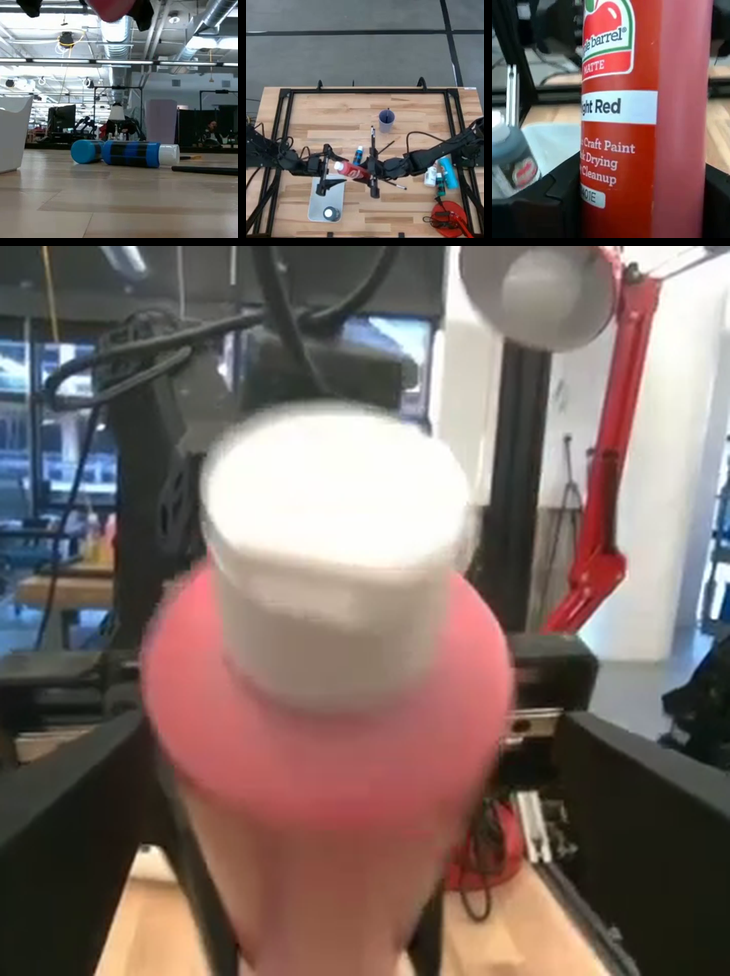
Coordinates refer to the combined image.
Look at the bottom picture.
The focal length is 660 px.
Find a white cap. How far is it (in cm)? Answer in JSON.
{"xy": [335, 520], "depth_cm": 6.4}
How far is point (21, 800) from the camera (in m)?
0.071
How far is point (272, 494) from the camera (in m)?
0.066
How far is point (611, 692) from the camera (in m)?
3.616
